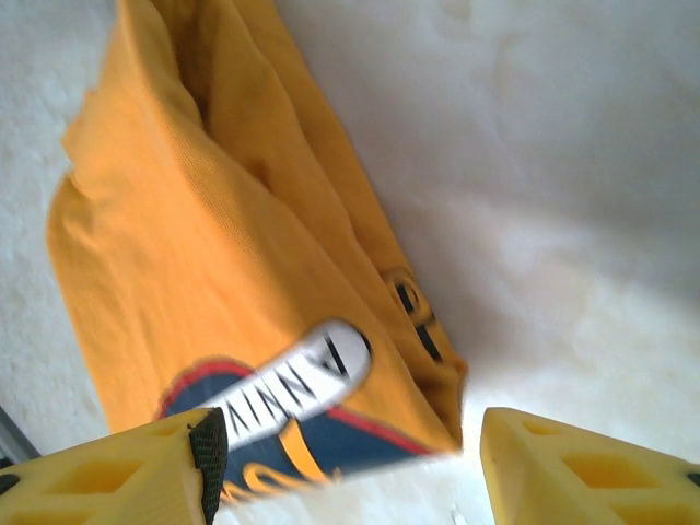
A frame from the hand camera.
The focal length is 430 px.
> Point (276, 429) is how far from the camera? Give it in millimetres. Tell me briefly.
Roughly 137 mm from the viewpoint.
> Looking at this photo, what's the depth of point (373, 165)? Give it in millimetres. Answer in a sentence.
Its depth is about 169 mm.
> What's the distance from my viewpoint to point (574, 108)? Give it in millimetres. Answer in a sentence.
I'd say 128 mm.
